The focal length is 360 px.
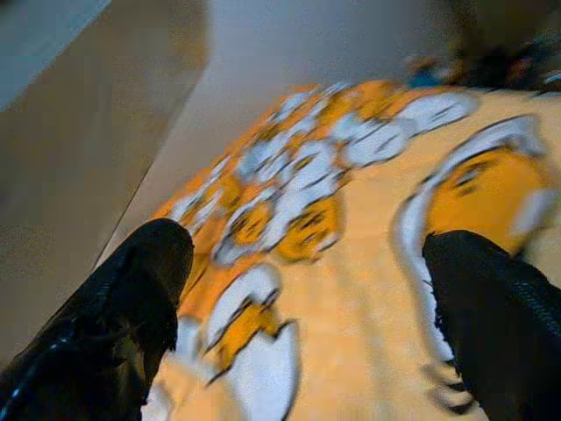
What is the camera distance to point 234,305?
484 mm

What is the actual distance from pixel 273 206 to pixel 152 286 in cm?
55.4

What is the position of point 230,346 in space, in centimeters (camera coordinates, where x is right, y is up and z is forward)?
(-6.0, -16.7, 42.7)

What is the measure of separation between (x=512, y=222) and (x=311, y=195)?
301mm

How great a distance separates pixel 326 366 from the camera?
32.0 cm

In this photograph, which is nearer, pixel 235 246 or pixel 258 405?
pixel 258 405

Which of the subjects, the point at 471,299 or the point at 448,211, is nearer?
the point at 471,299

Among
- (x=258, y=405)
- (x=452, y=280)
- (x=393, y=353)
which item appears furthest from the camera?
(x=258, y=405)

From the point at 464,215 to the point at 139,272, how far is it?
0.317 meters

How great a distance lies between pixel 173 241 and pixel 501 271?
76mm

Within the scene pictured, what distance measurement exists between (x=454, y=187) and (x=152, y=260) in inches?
13.47

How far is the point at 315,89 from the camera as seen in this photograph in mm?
998

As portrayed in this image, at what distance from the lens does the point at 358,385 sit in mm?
287

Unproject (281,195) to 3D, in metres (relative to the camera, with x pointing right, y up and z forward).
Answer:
(0.002, 0.022, 0.638)

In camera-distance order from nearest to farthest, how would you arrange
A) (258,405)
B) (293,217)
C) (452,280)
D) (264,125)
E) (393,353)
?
(452,280) < (393,353) < (258,405) < (293,217) < (264,125)

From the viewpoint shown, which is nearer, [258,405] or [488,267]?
[488,267]

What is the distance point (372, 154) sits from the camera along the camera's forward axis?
20.20 inches

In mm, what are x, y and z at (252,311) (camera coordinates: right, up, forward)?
(-36, -131, 448)

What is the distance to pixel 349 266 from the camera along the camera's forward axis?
38.3 centimetres

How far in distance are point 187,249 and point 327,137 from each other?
0.608 metres

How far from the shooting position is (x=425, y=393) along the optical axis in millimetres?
252

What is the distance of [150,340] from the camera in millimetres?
74

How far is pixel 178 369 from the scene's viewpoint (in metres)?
0.443
